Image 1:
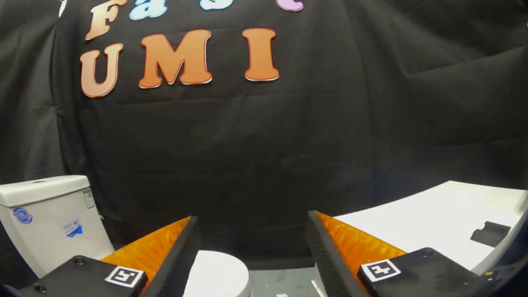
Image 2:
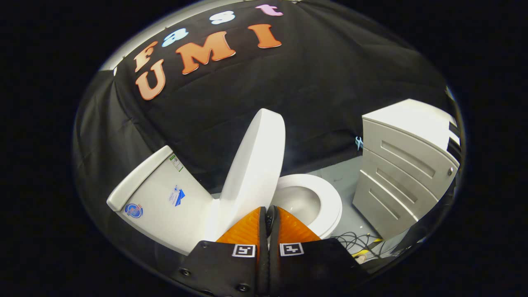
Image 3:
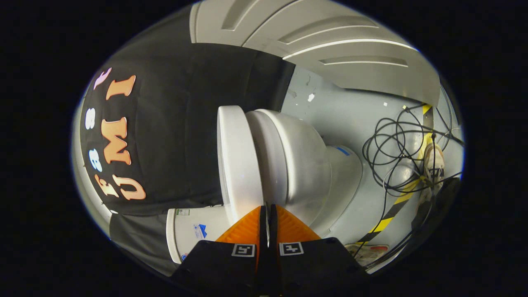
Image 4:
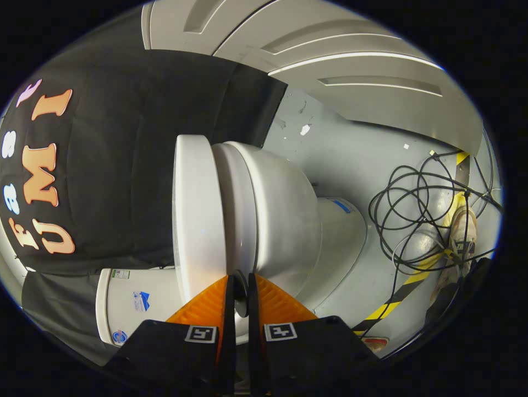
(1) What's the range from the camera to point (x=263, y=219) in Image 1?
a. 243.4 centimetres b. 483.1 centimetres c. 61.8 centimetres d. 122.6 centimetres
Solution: d
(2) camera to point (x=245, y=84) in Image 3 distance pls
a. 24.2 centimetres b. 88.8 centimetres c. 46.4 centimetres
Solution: b
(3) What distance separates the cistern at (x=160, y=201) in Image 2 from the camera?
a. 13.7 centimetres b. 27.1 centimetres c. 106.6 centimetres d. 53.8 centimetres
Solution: b
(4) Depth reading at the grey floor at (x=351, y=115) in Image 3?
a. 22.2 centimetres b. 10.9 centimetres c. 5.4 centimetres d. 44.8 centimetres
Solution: d
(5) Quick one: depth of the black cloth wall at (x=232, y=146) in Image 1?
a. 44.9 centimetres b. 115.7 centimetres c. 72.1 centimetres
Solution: b
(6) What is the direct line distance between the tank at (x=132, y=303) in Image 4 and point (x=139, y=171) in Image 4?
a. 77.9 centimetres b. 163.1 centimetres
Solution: a
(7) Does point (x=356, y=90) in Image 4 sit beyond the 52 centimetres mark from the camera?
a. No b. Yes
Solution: a
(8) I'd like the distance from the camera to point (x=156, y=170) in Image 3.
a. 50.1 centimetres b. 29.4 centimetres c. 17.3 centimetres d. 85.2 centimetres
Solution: d
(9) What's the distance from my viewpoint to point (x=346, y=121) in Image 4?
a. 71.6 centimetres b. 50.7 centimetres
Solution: b
